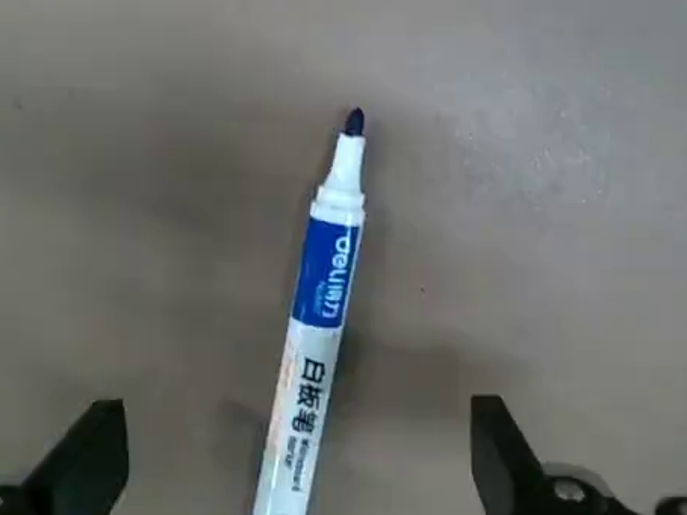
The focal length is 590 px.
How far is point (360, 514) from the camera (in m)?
0.173
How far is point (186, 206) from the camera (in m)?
0.166
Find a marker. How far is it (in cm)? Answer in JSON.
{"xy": [312, 338], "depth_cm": 15.8}
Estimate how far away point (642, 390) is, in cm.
16.5
